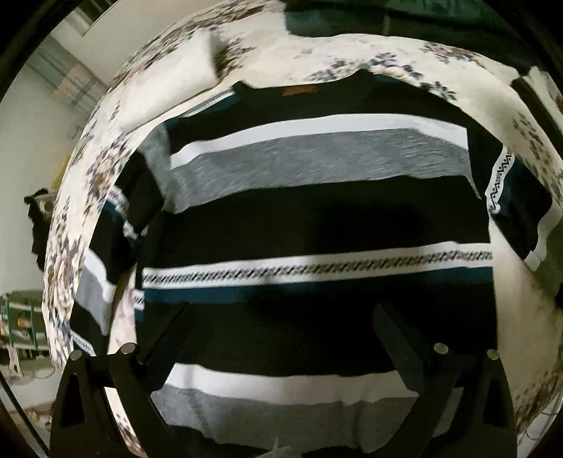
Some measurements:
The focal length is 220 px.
Comparing how far the point at (299, 79) and the point at (242, 401) are from the camera, the farther is the point at (299, 79).
The camera sees the point at (195, 186) at a depth of 9.7 inches.
Checking the point at (206, 346) against the point at (336, 106), the farther from the camera turns out to be the point at (336, 106).
